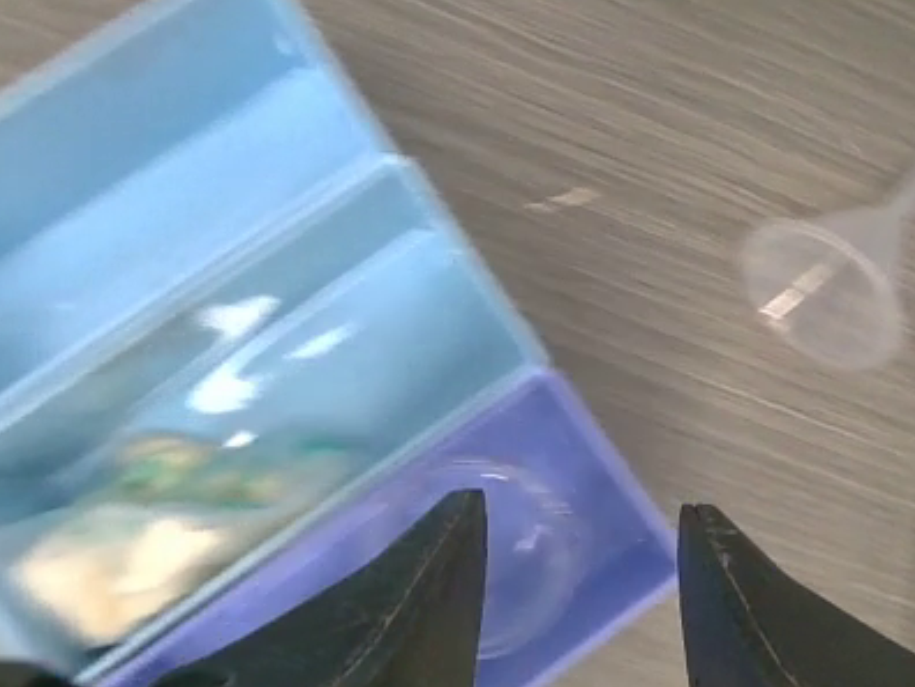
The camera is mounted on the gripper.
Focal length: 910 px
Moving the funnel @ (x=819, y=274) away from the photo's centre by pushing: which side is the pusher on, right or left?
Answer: Left.
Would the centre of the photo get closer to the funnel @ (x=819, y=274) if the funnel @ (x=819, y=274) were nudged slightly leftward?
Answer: Yes.
